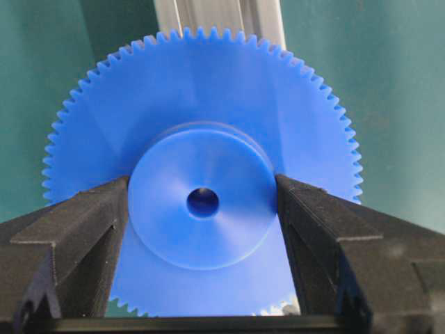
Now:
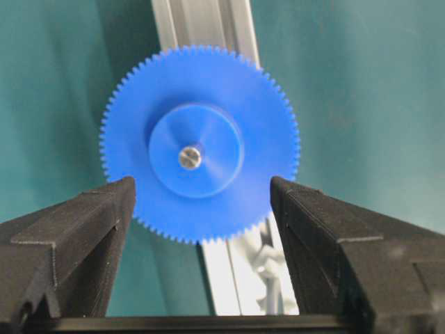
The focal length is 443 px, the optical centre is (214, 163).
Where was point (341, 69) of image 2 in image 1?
[383, 59]
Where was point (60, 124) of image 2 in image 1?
[29, 119]
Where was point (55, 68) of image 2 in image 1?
[21, 48]
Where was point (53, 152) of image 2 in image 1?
[21, 153]
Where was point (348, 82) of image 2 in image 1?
[390, 75]
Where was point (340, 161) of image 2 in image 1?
[374, 172]
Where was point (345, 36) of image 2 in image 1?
[391, 17]
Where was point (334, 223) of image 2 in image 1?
on the gripper
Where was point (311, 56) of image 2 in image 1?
[347, 42]
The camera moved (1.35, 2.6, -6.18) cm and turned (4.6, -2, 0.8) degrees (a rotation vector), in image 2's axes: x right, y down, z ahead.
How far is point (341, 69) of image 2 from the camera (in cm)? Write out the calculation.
In image 1: (383, 59)
Lens distortion: small
Corrected for the turn = (383, 59) rotated by (-4.6, 2, -0.8) degrees = (397, 92)
Shift in x = 397 − 341 = 56 px
Pixels from centre = 397 − 214 = 183 px
Depth = (focal length × move right − pixels from centre × move ahead) ÷ shift = (443 × 1.35 − 183 × (-6.18)) ÷ 56 = (598.05 − (-1130.94)) ÷ 56 = 1728.99 ÷ 56 = 30.9 cm
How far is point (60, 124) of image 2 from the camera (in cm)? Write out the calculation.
In image 1: (29, 119)
Lens distortion: small
Corrected for the turn = (29, 119) rotated by (-4.6, 2, -0.8) degrees = (47, 157)
Shift in y = 157 − 124 = 33 px
Pixels from centre = 157 − 163 = -6 px
Depth = (focal length × move down − pixels from centre × move ahead) ÷ shift = (443 × 2.6 − (-6) × (-6.18)) ÷ 33 = (1151.8 − 37.08) ÷ 33 = 1114.72 ÷ 33 = 33.8 cm
